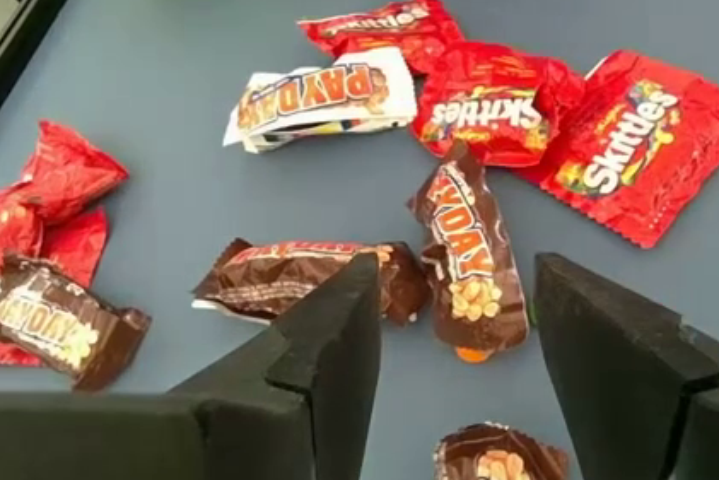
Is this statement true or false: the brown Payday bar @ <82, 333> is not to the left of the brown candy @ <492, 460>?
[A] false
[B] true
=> [A]
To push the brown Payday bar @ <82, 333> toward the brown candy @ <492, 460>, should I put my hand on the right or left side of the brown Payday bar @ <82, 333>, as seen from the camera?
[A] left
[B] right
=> [A]
